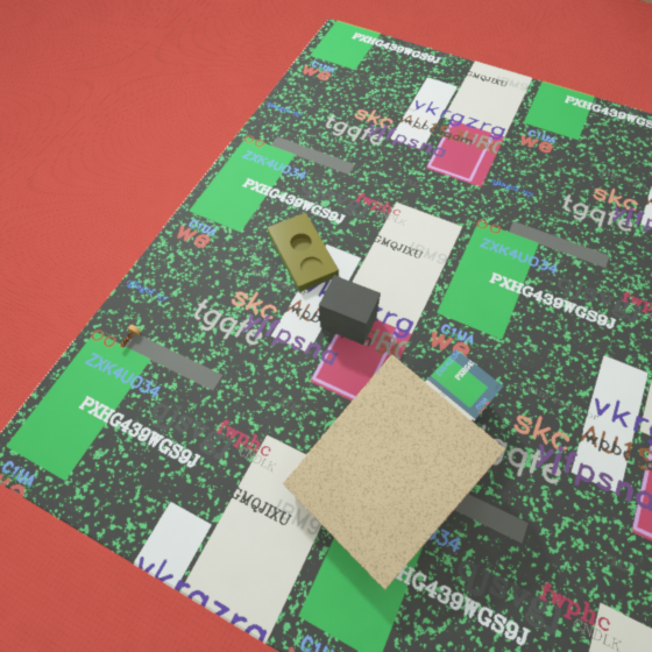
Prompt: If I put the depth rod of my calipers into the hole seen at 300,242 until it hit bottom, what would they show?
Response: 0.009 metres.

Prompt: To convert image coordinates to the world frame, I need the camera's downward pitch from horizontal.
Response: 63°.

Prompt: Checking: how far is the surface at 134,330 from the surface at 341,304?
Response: 0.206 metres.

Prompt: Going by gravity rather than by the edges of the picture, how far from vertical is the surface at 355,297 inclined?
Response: 90°.

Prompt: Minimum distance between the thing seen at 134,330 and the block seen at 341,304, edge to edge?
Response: 0.177 metres.

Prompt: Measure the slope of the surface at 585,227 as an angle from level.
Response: 0°.

